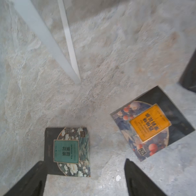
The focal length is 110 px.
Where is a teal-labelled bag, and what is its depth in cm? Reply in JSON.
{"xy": [68, 151], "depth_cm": 19.4}
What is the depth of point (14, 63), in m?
0.246
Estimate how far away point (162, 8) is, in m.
0.188
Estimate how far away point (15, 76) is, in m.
0.241
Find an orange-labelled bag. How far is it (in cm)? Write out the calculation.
Position in the image: (151, 123)
Opposite edges: (125, 138), (176, 107)
Apparent size = √((176 - 125)² + (138 - 107)²) = 60 px
Physical size ≈ 8.9 cm
Distance from the camera = focal length × physical size / apparent size = 110 × 8.9 / 60 = 16.3 cm
